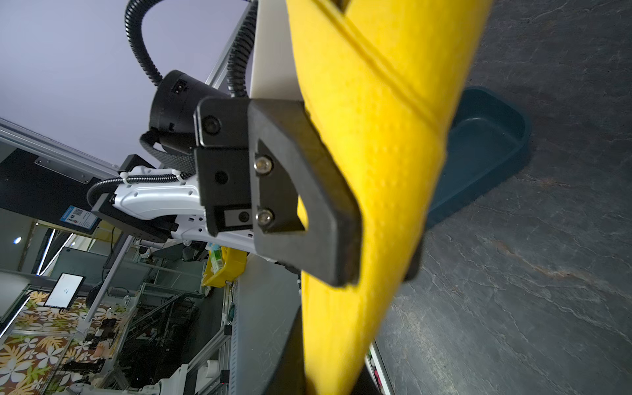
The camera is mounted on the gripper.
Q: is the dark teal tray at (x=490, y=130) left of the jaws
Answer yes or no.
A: No.
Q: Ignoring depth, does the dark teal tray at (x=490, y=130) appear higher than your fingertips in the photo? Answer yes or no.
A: Yes.
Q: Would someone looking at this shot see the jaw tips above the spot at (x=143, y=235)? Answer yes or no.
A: No.
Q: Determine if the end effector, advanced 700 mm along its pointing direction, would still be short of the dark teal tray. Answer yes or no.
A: No.
